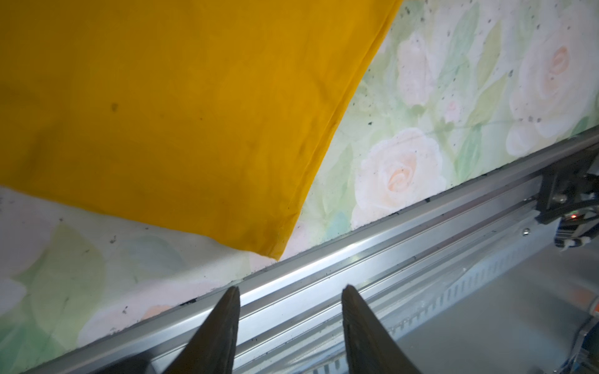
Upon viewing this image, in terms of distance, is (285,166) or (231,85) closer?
(231,85)

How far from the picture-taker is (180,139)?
0.104 meters

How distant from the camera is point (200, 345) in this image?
6.3cm

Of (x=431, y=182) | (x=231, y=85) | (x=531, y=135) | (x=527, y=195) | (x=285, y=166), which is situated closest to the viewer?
(x=231, y=85)

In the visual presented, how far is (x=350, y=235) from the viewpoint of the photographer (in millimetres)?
163

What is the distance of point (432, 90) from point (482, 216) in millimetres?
153

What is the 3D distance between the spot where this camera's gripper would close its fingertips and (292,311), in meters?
0.081

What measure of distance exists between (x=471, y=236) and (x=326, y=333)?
0.178 m

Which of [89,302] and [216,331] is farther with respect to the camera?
[89,302]

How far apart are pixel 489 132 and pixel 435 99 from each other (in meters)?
0.079

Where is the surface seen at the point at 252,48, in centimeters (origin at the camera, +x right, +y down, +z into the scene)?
(-1.9, -5.9, 10.1)

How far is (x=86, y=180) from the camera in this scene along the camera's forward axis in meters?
0.095

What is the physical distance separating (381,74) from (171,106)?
12.4 centimetres

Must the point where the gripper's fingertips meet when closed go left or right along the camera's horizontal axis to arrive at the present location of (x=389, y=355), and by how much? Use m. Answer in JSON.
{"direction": "right", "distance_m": 0.028}

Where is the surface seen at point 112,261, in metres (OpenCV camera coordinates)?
(-0.093, 0.040, 0.109)

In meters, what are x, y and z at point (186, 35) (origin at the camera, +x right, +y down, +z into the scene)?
(-0.046, -0.059, 0.092)

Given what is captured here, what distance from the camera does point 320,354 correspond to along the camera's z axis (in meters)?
0.180

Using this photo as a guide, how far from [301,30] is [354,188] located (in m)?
0.098

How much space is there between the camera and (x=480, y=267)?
0.782 ft

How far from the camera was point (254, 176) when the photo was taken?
0.402 ft

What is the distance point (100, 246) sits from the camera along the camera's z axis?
106mm

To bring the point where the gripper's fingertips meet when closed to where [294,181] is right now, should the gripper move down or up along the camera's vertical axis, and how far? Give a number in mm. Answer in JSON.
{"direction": "up", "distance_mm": 50}

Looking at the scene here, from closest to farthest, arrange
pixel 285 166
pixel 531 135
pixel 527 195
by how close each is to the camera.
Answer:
pixel 285 166
pixel 531 135
pixel 527 195

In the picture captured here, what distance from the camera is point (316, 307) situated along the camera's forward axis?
6.69 inches

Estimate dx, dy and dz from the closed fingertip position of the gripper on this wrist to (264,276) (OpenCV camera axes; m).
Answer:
(-0.018, 0.012, 0.051)

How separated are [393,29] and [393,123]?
54 mm

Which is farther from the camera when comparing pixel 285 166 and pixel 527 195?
pixel 527 195
